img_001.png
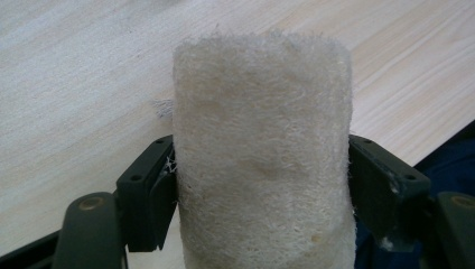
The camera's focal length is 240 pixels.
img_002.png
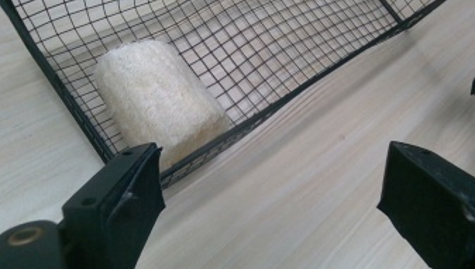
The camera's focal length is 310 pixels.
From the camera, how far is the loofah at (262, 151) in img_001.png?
About 6.8 centimetres.
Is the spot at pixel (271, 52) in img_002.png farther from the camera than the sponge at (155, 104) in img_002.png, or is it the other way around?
The spot at pixel (271, 52) in img_002.png.
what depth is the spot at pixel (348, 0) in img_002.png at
About 35.3 centimetres.
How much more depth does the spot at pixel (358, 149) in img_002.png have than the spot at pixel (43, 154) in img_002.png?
About 8.0 centimetres.
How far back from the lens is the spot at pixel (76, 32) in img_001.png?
About 11.6 centimetres.
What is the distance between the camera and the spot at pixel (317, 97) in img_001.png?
About 6.7 centimetres.
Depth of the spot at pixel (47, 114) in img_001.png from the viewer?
About 11.9 centimetres.
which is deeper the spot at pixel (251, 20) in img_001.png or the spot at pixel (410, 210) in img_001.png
The spot at pixel (251, 20) in img_001.png.
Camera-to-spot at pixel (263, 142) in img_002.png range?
About 26.2 centimetres.
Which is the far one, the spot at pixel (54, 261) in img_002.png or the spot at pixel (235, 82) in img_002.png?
The spot at pixel (235, 82) in img_002.png.
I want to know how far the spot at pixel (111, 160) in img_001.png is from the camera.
About 13.2 centimetres.
